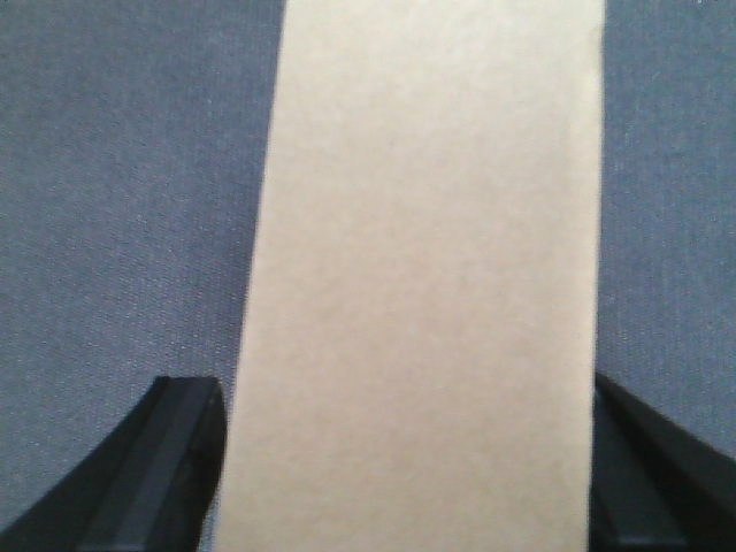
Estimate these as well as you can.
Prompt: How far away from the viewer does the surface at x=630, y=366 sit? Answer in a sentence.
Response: It's 24 cm away.

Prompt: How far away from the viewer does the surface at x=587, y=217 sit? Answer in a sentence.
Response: It's 7 cm away.

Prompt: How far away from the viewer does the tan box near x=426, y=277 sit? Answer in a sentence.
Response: It's 7 cm away.

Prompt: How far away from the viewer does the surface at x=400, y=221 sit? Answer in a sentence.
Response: It's 8 cm away.

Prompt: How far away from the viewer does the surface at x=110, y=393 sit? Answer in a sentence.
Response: It's 23 cm away.

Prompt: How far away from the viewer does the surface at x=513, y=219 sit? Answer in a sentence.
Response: It's 7 cm away.

